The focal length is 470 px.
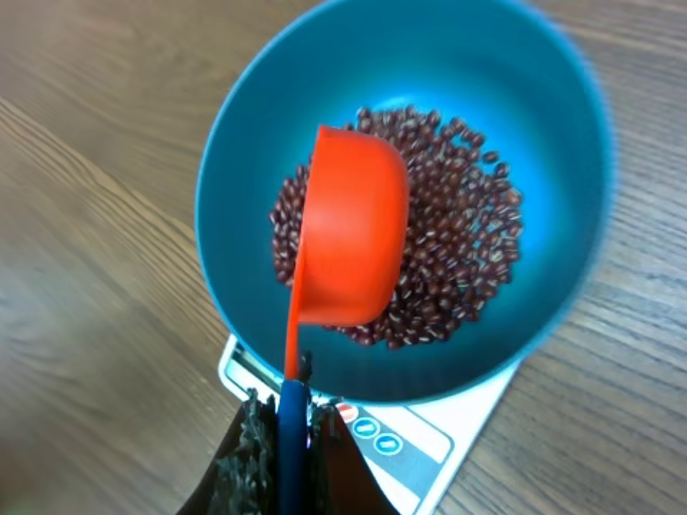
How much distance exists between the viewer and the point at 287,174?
9.99 inches

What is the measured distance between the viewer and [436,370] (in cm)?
19.4

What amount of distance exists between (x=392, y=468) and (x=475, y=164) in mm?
163

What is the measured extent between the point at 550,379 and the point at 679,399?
52 millimetres

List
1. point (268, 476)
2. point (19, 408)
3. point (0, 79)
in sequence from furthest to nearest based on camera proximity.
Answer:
1. point (0, 79)
2. point (19, 408)
3. point (268, 476)

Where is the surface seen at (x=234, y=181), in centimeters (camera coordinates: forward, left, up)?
(22.9, 5.5, 3.8)

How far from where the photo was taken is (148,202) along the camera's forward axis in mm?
364

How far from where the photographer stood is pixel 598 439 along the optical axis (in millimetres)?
232

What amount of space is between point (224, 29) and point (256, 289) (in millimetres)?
237

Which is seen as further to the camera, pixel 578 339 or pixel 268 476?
pixel 578 339

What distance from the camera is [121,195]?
0.378 meters

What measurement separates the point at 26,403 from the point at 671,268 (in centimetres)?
48.9

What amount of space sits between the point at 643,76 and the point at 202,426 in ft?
1.095

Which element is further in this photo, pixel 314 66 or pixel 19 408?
pixel 19 408

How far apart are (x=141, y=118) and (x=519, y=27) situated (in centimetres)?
31.5

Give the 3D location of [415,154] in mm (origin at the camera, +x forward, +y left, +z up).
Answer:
(230, -34, 50)

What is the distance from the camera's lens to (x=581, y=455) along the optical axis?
0.767ft

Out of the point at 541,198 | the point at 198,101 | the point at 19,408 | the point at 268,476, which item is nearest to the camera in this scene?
the point at 268,476

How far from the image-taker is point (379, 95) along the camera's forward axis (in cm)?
24.2

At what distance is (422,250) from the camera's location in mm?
219

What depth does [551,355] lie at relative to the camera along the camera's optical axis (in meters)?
0.243

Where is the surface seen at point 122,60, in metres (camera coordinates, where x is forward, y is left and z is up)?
(0.396, 0.196, 0.175)

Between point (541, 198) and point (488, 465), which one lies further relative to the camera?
point (488, 465)
